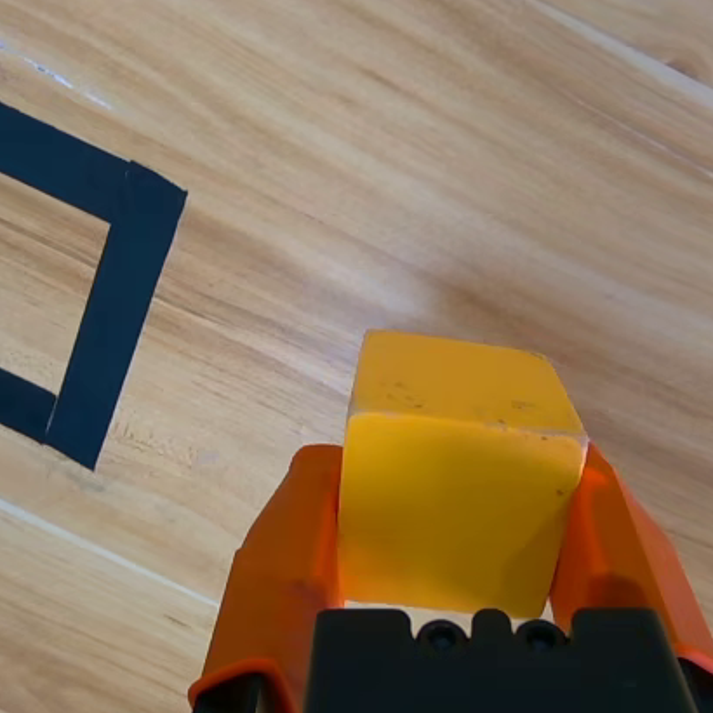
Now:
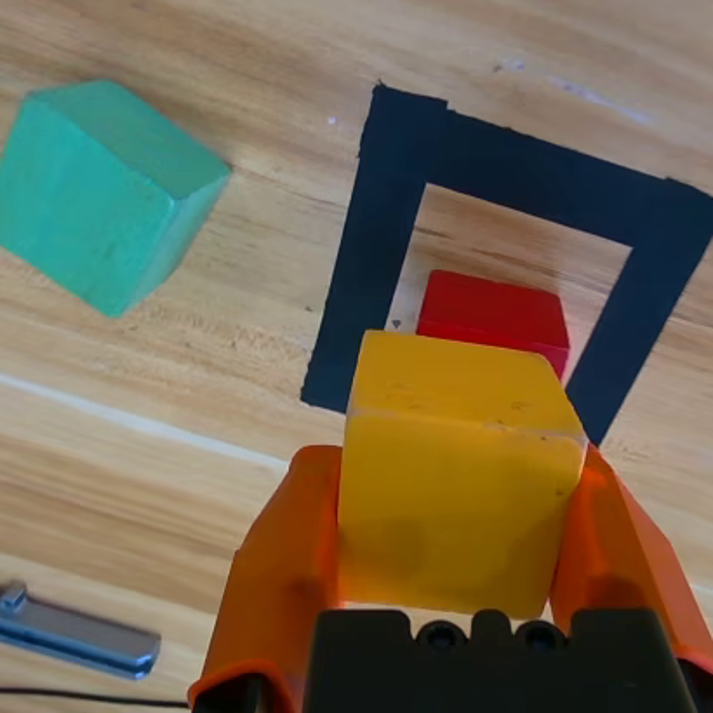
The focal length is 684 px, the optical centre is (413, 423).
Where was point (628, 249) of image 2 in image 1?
[107, 226]
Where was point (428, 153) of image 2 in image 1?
out of view
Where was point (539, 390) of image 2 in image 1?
moved
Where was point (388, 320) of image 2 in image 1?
out of view
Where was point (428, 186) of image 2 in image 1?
out of view
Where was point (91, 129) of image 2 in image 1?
out of view
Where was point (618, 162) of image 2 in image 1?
[89, 142]
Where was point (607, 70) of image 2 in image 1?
[72, 58]
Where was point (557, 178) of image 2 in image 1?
[41, 151]
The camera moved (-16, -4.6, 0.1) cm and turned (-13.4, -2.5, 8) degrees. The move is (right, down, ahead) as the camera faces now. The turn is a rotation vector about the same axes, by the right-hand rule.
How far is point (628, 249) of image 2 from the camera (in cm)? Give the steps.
Match in image 1: (107, 226)
Lens distortion: small
Corrected for the turn = (107, 226) rotated by (13.4, 2.5, -8) degrees = (78, 92)
Shift in x = 78 - 628 = -550 px
Pixels from centre = 78 - 413 = -335 px
Depth = (focal length * move right - pixels from centre * move ahead) / shift = (684 * (-16) - (-335) * 0.1) / (-550) = (-10944 - (-33.5)) / (-550) = -10910.5 / (-550) = 19.8 cm
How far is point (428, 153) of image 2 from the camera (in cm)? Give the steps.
Match in image 1: out of view, so can't triangulate
Depth by eye ~ 18.9 cm
